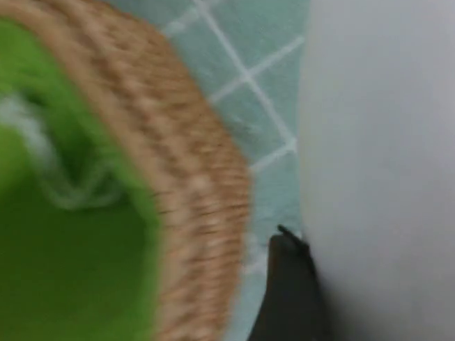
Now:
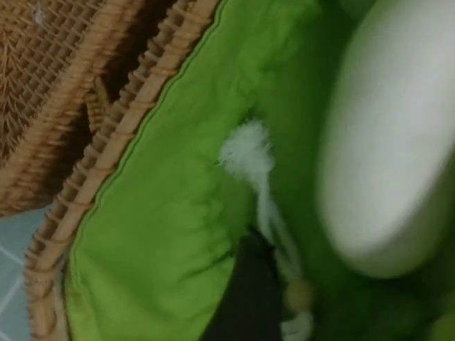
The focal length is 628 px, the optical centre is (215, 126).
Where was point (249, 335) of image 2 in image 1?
on the gripper
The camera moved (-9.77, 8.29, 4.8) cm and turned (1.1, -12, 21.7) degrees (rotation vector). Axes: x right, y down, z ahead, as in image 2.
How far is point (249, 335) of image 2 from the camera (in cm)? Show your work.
Match in image 1: it moves with the camera, so can't triangulate
Depth ≈ 8.4 cm
